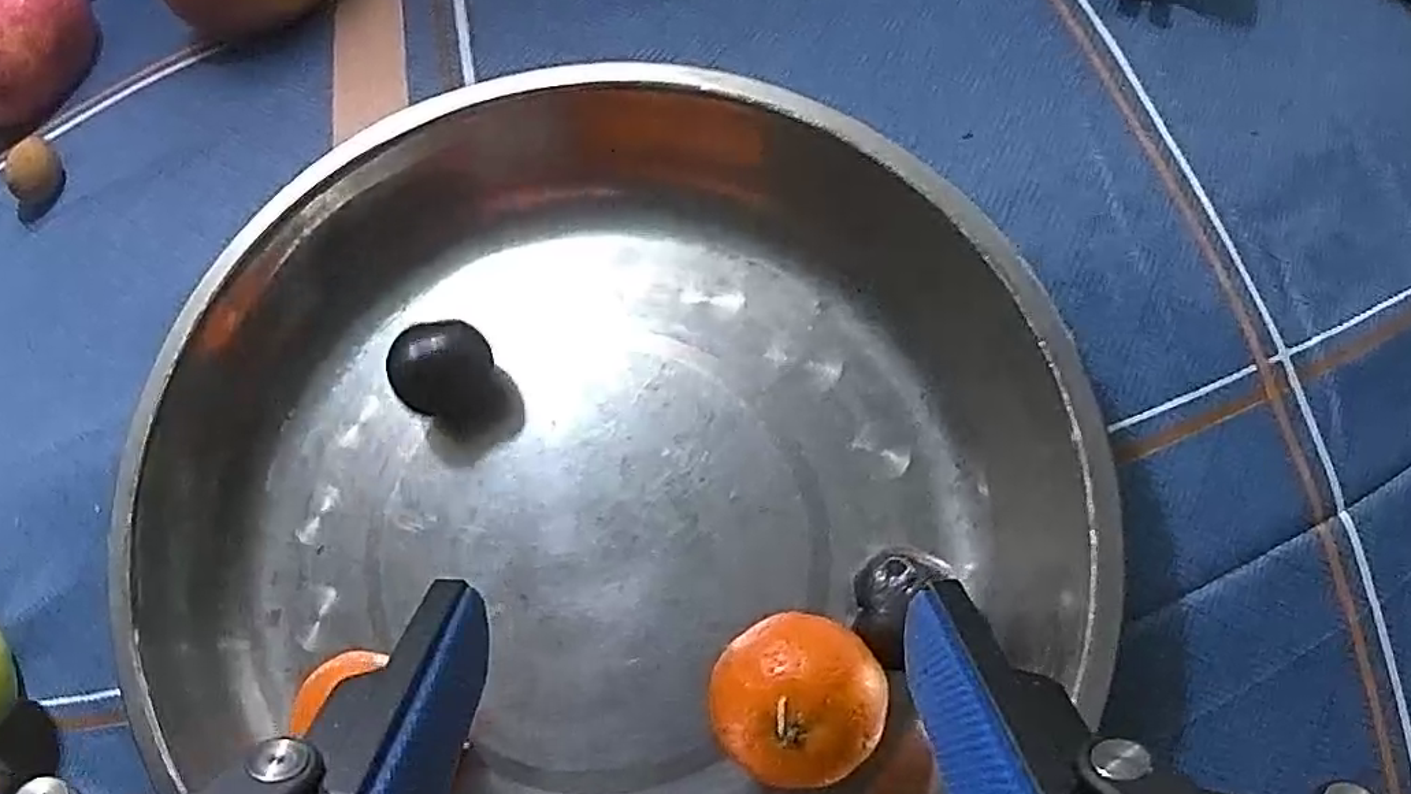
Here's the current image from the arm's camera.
1. Is the claim 'the steel basin near (1024, 318) is not on the left side of the photo' correct?
yes
2. Imagine arms parked at each side of the frame. Which arm, left or right, would need to stretch less to reach the dark plum?
left
3. To put the dark plum at the image centre by sliding the object itself, should it move left or right?
right
